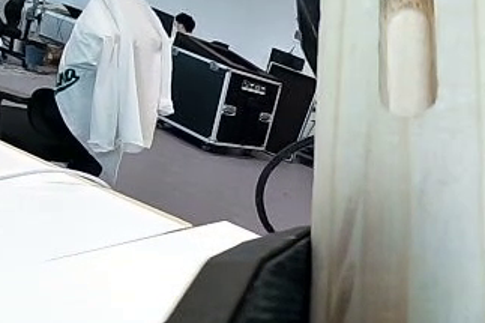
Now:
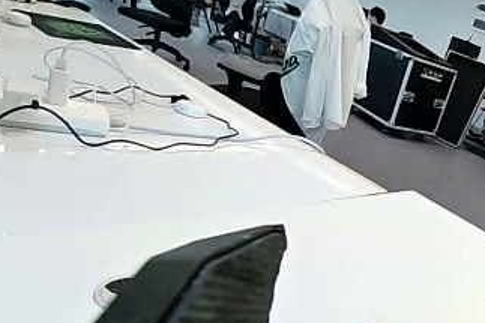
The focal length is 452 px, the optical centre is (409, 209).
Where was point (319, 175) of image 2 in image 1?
[96, 215]
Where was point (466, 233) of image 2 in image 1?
hidden
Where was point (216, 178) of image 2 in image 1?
out of view
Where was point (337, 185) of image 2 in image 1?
[121, 226]
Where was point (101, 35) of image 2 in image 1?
out of view
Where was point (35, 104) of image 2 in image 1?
out of view
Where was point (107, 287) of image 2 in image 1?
out of view
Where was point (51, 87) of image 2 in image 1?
out of view
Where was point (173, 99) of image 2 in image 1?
out of view
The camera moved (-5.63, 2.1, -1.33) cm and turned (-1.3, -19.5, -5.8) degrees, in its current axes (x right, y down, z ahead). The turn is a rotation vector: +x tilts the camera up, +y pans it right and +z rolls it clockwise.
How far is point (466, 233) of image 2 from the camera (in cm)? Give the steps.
Same point in image 1: hidden, so can't triangulate
Depth by eye ≈ 86.9 cm
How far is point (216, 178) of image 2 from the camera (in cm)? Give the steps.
Same point in image 1: out of view, so can't triangulate
Depth by eye ≈ 73.3 cm
